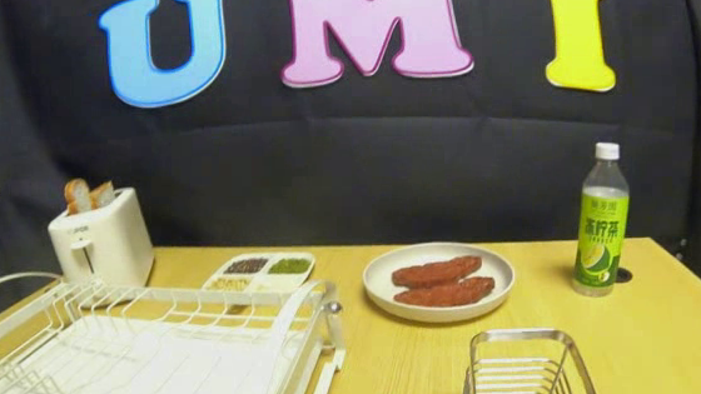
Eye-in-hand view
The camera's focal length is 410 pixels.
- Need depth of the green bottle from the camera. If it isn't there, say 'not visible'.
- Roughly 42.4 cm.
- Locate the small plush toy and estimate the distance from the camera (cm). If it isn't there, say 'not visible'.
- not visible
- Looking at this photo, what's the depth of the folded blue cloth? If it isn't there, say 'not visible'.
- not visible
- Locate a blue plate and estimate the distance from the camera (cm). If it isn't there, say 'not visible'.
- not visible
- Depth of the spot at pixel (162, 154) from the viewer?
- Roughly 77.5 cm.
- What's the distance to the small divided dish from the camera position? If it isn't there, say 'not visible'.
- Roughly 59.8 cm.
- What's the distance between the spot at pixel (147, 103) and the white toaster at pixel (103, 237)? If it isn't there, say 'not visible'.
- Roughly 37.5 cm.
